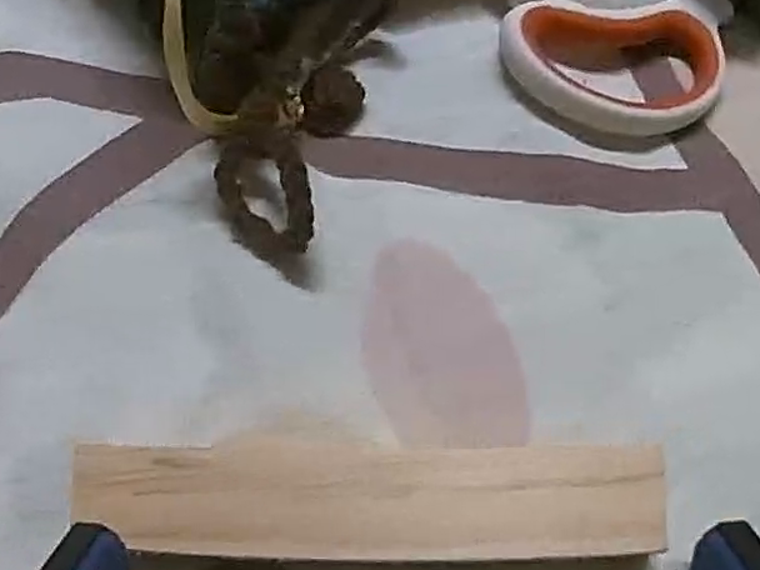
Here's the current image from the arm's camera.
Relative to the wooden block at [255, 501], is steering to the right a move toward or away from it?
away from
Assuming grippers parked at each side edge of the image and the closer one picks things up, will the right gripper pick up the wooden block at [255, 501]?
no
